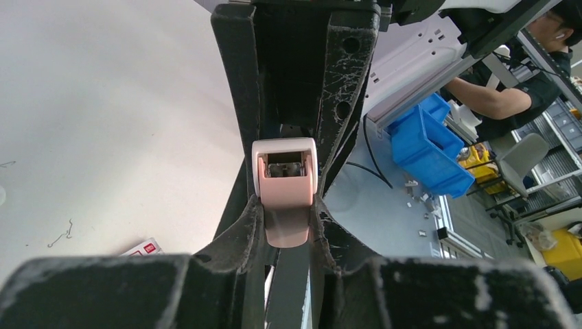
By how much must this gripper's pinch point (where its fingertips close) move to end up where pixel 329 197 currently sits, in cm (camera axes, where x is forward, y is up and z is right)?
(43.2, -4.2, 7.3)

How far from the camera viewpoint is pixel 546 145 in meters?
3.13

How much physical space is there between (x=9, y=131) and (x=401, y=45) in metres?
0.51

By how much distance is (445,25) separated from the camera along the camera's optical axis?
1.379ft

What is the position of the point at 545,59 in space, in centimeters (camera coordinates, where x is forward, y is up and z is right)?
(76.8, 28.3, 66.2)

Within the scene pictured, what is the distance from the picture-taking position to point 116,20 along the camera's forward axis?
48.8 cm

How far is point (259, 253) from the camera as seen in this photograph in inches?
3.04

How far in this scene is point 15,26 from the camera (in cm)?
38.5

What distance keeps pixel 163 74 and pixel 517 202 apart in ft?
14.52

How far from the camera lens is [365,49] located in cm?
13.2

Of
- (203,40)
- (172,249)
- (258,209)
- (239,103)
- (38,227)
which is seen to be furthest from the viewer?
(203,40)

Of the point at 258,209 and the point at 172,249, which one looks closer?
the point at 258,209

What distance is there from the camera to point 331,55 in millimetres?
137

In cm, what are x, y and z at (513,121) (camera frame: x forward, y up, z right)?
(132.6, 20.6, 99.4)

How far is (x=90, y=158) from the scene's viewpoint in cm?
35.8

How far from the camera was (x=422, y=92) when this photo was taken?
0.71 m

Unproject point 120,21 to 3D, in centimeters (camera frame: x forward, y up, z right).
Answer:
(49.2, 24.5, -29.1)

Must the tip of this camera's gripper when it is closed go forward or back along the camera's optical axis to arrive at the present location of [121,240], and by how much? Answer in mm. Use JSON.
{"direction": "forward", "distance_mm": 186}

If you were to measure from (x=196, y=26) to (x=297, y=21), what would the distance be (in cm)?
55.1

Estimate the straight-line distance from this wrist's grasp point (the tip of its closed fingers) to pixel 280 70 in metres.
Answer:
0.07

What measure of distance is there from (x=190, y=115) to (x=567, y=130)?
455.9cm

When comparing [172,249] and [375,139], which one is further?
[375,139]

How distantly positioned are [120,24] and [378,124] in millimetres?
638

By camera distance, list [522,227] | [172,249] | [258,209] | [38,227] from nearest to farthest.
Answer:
[258,209] → [38,227] → [172,249] → [522,227]

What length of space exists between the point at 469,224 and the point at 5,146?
3.48 m

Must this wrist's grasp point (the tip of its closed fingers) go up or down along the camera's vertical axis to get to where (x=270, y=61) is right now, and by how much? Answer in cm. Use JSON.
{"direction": "up", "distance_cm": 7.5}
